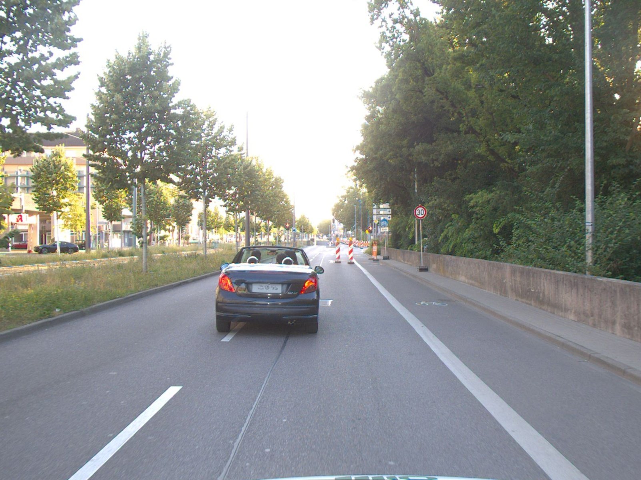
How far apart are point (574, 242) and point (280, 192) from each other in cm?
4874

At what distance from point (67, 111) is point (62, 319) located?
3.61 metres

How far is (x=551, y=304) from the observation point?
1289cm

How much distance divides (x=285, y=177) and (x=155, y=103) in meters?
40.6

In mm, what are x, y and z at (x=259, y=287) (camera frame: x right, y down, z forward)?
(-920, 688, 9791)

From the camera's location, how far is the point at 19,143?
11157mm

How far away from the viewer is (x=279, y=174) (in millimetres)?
61165

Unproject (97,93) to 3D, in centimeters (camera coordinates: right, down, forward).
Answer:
(-717, -454, 2124)

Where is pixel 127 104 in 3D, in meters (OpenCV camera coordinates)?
(-6.08, -4.10, 20.76)

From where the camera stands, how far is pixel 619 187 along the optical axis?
15.2m

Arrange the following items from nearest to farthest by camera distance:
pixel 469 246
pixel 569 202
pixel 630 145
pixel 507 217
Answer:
pixel 630 145 < pixel 569 202 < pixel 507 217 < pixel 469 246

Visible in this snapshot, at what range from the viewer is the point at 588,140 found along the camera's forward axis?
14.7 metres

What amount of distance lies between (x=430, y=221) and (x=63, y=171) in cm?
2345

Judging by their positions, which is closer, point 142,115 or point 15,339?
point 15,339

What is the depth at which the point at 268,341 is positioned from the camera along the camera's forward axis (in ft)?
32.1

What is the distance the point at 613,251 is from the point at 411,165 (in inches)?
936

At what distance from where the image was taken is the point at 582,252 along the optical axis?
13.5 metres

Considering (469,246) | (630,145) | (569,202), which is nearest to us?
(630,145)

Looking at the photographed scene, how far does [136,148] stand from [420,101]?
39.1 ft

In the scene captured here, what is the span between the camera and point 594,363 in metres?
8.13

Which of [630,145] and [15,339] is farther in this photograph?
[630,145]

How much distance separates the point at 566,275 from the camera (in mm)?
12039

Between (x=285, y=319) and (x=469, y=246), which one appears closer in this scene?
(x=285, y=319)
